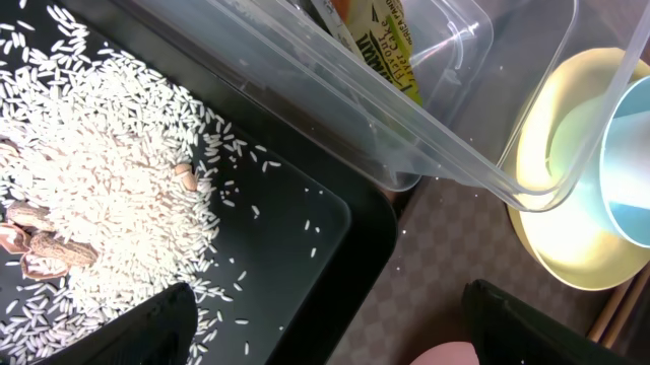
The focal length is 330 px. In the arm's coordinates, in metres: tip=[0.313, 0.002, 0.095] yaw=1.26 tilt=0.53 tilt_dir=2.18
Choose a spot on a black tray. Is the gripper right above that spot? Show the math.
Black tray: at (303, 294)
Where the gripper would land: (265, 232)
Gap right in the image: about 0.023 m
Gap up in the image: about -0.040 m
Image right, in the arm's axes = (cos(yaw), sin(yaw)) = (cos(1.26), sin(1.26)) = (0.306, 0.952)
Image up, in the arm's axes = (-sin(yaw), cos(yaw)) = (-0.952, 0.306)
Move = gap right * image right + gap up * image up = 0.023 * (0.306, 0.952) + (-0.040) * (-0.952, 0.306) = (0.045, 0.010) m
Goal = tip + move = (0.313, 0.002) + (0.045, 0.010) = (0.358, 0.012) m
Distance to move = sqrt(0.045^2 + 0.010^2) = 0.046 m
Lined up (within 0.02 m)? 0.046 >= 0.02, so no
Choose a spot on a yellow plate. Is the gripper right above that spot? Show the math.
Yellow plate: at (592, 260)
Where the gripper would land: (265, 232)
Gap right in the image: about 0.265 m
Gap up in the image: about -0.035 m
Image right, in the arm's axes = (cos(yaw), sin(yaw)) = (cos(1.26), sin(1.26)) = (0.306, 0.952)
Image up, in the arm's axes = (-sin(yaw), cos(yaw)) = (-0.952, 0.306)
Move = gap right * image right + gap up * image up = 0.265 * (0.306, 0.952) + (-0.035) * (-0.952, 0.306) = (0.114, 0.242) m
Goal = tip + move = (0.313, 0.002) + (0.114, 0.242) = (0.427, 0.244) m
Distance to move = sqrt(0.114^2 + 0.242^2) = 0.268 m
Lined up (within 0.02 m)? 0.268 >= 0.02, so no
